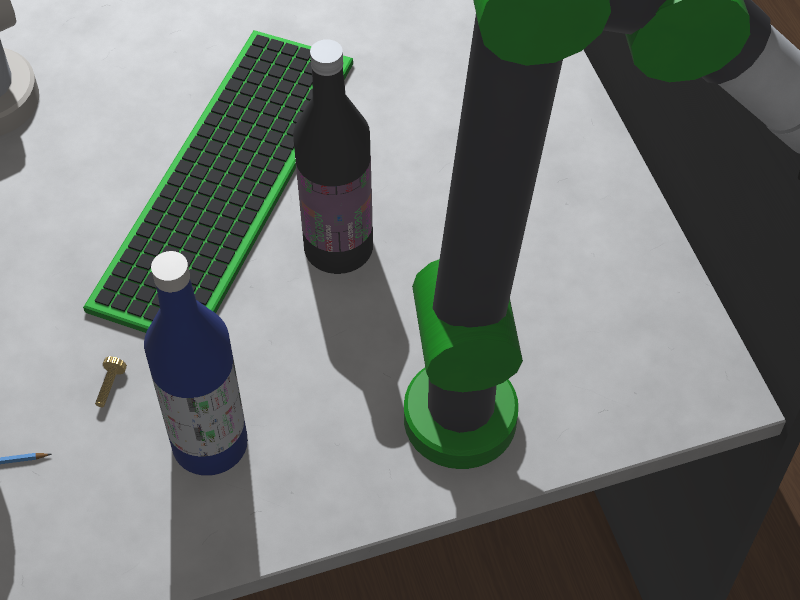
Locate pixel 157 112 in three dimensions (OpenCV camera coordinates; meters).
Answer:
(-0.284, -0.219, 1.689)

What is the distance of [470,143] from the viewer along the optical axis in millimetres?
1074

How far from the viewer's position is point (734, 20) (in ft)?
3.36

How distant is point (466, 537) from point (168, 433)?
2.872 ft

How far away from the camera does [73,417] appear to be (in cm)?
145.8

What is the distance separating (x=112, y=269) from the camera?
154.5cm

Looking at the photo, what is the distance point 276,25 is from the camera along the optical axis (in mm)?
1769

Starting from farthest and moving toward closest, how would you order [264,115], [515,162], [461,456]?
1. [264,115]
2. [461,456]
3. [515,162]

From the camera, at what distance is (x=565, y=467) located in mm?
1425

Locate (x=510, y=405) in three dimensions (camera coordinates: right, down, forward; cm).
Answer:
(10.9, 10.4, 142.5)

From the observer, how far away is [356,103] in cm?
169.6

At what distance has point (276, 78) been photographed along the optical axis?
1696 millimetres

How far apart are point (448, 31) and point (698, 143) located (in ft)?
1.34

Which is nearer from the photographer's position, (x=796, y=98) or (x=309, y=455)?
(x=796, y=98)

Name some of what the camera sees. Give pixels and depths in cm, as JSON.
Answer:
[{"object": "keyboard", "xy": [216, 184], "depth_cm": 161.0}, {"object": "bolt", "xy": [112, 370], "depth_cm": 147.0}]

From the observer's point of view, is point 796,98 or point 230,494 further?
point 230,494

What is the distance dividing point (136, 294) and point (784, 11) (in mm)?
1717

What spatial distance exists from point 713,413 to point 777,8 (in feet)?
5.10
